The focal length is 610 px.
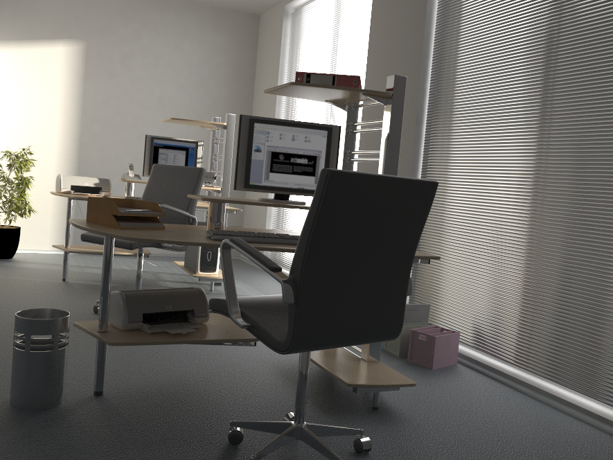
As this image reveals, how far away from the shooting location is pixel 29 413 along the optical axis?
246cm

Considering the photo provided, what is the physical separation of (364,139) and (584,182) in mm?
2182

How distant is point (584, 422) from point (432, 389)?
724 mm

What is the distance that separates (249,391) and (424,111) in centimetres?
240

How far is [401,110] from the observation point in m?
3.01

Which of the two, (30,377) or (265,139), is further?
(265,139)

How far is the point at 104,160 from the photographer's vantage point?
6.91 m

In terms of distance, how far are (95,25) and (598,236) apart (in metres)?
5.76

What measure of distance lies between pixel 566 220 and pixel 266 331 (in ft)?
6.18

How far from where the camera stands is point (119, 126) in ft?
22.8

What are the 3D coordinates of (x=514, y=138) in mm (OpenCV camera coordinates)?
(1200, -524, 3497)

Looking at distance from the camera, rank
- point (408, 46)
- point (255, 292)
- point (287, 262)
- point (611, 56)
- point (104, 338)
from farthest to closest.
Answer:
point (287, 262)
point (255, 292)
point (408, 46)
point (611, 56)
point (104, 338)

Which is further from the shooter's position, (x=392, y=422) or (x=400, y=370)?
(x=400, y=370)

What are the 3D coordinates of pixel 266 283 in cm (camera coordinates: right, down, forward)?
(-39, 52, 598)

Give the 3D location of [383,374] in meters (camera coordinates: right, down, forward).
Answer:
(0.36, 0.68, 2.89)

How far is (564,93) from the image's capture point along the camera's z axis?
3.19 meters

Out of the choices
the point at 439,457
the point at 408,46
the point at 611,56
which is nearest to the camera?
the point at 439,457

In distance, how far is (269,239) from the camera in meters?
2.60

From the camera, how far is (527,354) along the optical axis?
334 cm

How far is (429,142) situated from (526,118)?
0.91 m

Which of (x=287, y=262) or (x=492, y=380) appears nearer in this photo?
(x=492, y=380)

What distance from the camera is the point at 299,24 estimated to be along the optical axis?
6.54 meters

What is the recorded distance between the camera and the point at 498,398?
122 inches
